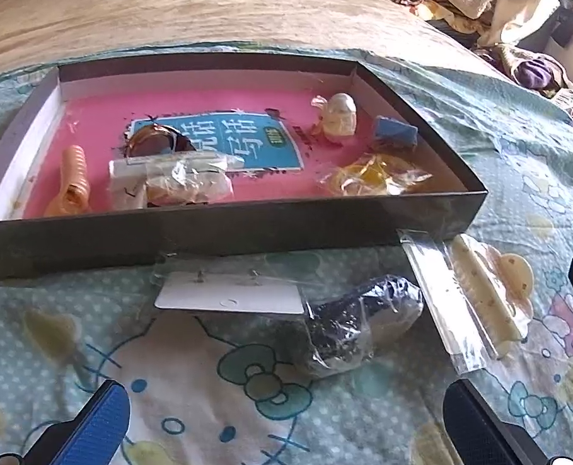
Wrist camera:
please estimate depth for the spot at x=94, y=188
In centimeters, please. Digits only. 22.2
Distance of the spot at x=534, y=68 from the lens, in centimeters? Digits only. 126.9
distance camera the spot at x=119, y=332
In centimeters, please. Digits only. 16.2
